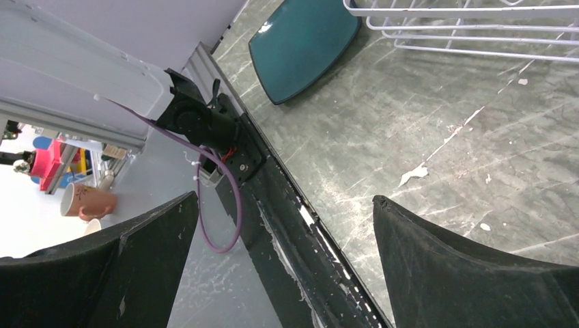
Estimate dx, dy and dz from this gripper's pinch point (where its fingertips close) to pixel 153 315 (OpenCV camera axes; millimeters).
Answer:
(-44, 35, -46)

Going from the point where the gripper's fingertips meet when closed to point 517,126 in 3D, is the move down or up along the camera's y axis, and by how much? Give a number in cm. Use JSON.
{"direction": "up", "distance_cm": 5.3}

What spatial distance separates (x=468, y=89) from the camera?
0.31m

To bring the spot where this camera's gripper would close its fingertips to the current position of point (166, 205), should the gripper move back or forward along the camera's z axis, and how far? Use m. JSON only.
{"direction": "back", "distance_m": 0.028}

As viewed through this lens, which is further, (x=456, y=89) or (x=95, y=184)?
(x=95, y=184)

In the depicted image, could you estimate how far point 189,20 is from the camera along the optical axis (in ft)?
2.13

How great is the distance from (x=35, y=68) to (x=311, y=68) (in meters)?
0.32

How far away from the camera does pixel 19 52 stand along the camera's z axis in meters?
0.29

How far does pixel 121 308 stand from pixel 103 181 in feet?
2.89

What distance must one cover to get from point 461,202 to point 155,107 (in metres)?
0.38

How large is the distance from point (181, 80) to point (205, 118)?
0.207ft

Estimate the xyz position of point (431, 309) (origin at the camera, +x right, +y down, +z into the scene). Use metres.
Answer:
(0.039, 0.041, 0.083)

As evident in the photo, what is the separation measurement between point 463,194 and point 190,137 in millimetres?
363

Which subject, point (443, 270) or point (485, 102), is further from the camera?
point (485, 102)

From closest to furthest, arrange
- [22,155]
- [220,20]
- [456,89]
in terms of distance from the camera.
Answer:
[456,89], [220,20], [22,155]

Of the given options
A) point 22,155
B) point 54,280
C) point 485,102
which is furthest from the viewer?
point 22,155

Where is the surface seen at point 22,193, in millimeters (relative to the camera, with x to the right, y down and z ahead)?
(-1112, 124, 1195)

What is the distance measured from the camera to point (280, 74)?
466 millimetres

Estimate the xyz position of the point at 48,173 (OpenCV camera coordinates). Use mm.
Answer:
(-953, 43, 1131)

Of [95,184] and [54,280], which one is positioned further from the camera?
[95,184]

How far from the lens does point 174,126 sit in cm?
41.7

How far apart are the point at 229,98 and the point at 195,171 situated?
0.511ft

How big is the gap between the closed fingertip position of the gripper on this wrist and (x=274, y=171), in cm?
30.1

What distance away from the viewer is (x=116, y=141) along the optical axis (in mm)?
711

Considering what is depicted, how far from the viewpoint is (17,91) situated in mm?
574

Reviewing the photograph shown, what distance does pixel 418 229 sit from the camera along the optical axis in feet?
0.32

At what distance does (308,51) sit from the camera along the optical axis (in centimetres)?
44.1
